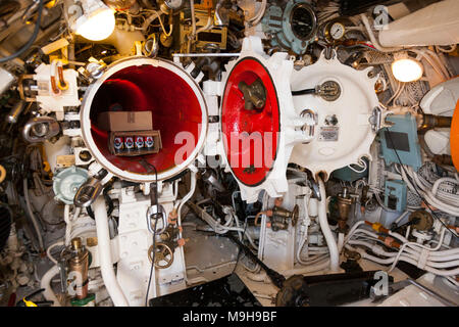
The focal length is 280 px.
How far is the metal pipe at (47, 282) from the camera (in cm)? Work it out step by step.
Opposite edges: (54, 264), (56, 306)
Actual size ≈ 26.6 cm
Apparent size = √((56 - 54)² + (306 - 264)²) = 42 px
Depth = focal length · actual size / apparent size = 280 · 26.6 / 42 = 177.3 cm
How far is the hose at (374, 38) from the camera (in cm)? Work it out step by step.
Opposite edges: (359, 15), (397, 51)
Actual size ≈ 38.9 cm
Apparent size = √((397 - 359)² + (51 - 15)²) = 52 px
Depth = focal length · actual size / apparent size = 280 · 38.9 / 52 = 209.5 cm
